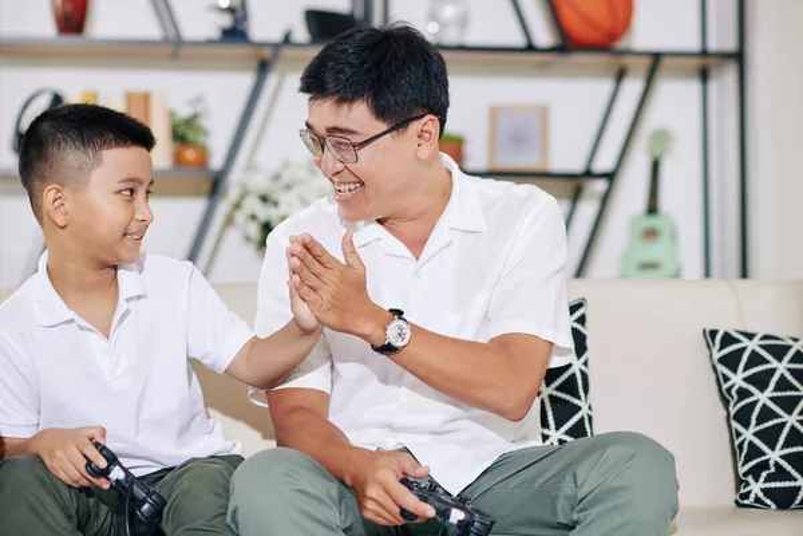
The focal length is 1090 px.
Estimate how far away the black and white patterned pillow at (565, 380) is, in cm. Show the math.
Endpoints: (570, 301), (577, 439)
Real size ≈ 27.7 cm
Apparent size = √((577 − 570)² + (439 − 301)²) = 138 px
Depth = focal length × real size ÷ apparent size = 1090 × 27.7 ÷ 138 = 218.8 cm
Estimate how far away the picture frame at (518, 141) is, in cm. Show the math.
Endpoints: (518, 104), (518, 170)
Real size ≈ 26.6 cm
Apparent size = 170 − 104 = 66 px
Depth = focal length × real size ÷ apparent size = 1090 × 26.6 ÷ 66 = 439.3 cm
